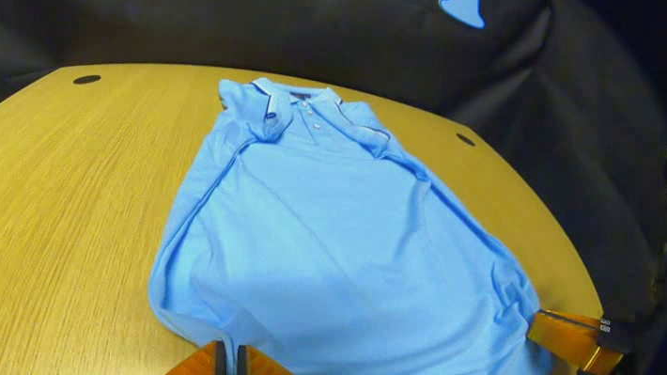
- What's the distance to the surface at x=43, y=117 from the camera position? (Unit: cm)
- Its depth is about 24.6 cm.
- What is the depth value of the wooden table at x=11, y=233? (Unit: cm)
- 12.2 cm.
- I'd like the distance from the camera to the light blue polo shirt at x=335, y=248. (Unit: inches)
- 9.0 in, roughly.
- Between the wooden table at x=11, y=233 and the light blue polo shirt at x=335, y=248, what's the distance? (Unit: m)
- Roughly 0.258 m in a straight line.
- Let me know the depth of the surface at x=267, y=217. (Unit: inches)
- It's 9.0 in away.
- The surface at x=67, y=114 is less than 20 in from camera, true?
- Yes.
